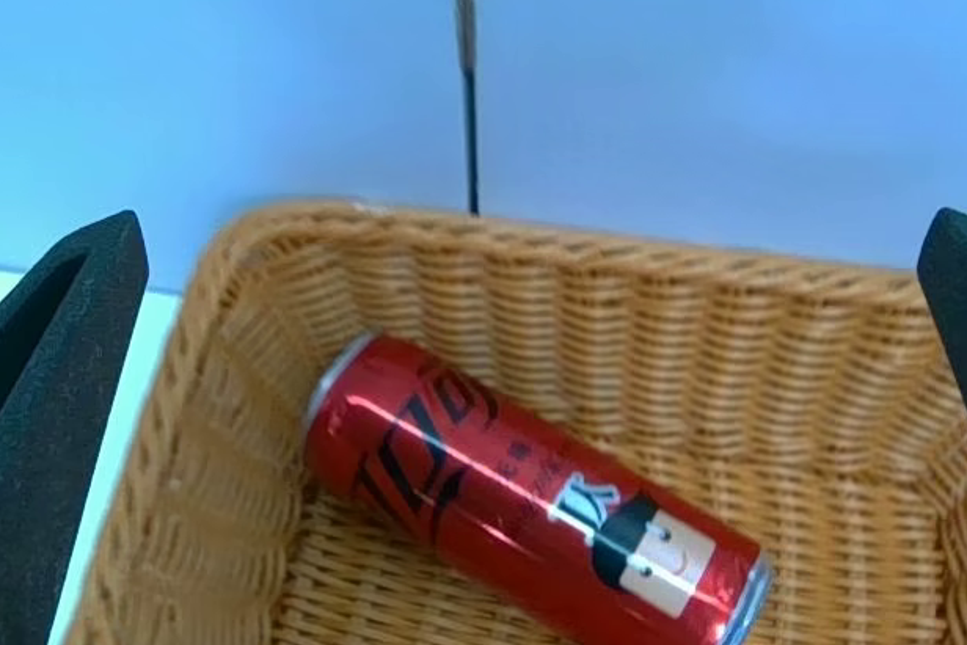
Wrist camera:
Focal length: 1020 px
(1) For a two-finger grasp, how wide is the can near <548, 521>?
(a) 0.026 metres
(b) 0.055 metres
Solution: b
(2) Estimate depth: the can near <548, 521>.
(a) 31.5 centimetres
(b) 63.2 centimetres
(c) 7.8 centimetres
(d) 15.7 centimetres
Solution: a
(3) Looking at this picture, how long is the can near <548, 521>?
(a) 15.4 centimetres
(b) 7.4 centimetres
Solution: a
